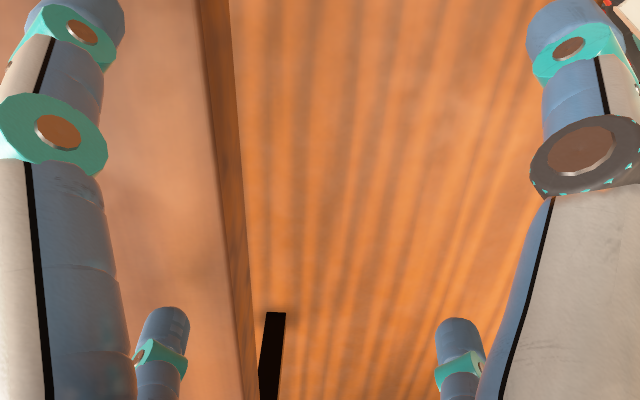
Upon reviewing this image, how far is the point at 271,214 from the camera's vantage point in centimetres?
72.5

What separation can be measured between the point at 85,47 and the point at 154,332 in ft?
0.314

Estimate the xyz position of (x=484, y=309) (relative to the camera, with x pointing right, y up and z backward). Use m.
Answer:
(0.325, -0.216, -0.852)

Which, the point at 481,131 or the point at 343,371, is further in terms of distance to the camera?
the point at 343,371

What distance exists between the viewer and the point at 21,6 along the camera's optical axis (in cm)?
11.1

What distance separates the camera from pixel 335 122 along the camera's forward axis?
24.68 inches

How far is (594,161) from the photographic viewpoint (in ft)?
0.187

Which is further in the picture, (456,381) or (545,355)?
(456,381)

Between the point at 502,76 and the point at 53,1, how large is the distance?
599mm

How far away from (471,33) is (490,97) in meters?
0.096

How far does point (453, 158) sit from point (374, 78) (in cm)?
17.9

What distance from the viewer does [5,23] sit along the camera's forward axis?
114 millimetres

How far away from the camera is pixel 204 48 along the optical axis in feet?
0.387

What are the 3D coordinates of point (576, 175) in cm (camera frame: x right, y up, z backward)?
(3.5, 0.3, -5.8)

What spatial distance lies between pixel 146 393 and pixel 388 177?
0.589m

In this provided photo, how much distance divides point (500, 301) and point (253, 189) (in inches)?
20.69

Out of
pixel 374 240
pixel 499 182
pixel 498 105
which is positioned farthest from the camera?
pixel 374 240

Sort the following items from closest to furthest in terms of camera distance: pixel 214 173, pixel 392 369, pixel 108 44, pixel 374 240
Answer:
pixel 108 44 < pixel 214 173 < pixel 374 240 < pixel 392 369

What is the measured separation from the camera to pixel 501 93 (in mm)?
598

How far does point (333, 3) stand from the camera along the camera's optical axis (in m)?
0.535

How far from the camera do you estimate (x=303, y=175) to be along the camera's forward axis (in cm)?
68.0

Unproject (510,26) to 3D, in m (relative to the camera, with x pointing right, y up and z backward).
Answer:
(0.242, 0.220, -0.547)

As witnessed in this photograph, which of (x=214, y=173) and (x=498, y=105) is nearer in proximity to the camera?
(x=214, y=173)
